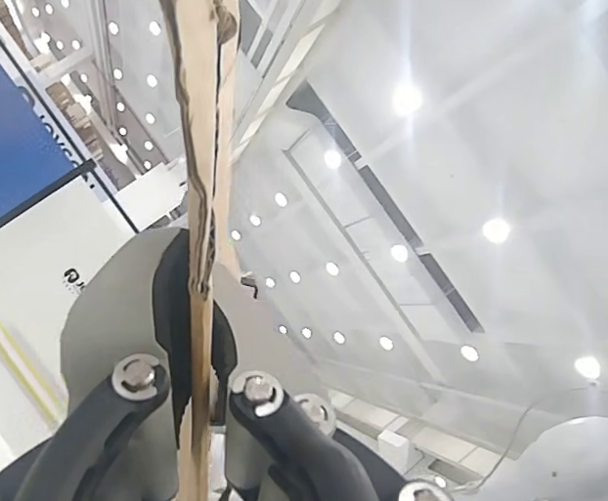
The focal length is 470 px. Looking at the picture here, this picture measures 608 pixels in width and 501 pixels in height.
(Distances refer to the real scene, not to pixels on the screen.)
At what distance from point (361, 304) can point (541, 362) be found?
2.199 metres

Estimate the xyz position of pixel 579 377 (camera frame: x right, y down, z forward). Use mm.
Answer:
(2566, 1202, 4886)

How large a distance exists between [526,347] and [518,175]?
6.089ft

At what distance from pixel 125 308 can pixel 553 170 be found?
455.2cm

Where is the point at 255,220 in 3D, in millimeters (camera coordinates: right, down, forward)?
(-724, -454, 7087)

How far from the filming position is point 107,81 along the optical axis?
6010 mm

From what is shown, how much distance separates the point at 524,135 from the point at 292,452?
4.534 meters

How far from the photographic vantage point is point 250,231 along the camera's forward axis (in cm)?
731.0

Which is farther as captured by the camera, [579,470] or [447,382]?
[447,382]

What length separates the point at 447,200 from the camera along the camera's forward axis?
4.891 metres

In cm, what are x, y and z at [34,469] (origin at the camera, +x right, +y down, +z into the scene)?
(-4.0, 3.3, 6.3)

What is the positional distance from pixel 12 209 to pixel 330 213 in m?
4.029

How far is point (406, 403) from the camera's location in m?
6.828

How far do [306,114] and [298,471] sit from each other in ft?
18.756

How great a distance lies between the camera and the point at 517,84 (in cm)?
402.0

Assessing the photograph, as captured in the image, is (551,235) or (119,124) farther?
(119,124)

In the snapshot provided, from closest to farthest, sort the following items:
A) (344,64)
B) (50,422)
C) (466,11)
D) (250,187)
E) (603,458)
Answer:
(603,458), (50,422), (466,11), (344,64), (250,187)

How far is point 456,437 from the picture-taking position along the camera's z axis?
6416 mm

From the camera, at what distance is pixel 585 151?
3.941 m

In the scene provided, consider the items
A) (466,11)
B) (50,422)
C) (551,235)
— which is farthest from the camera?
(551,235)

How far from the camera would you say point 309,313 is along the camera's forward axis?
24.046 ft

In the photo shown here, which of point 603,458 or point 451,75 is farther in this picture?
point 451,75

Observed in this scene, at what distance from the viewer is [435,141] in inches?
183.48
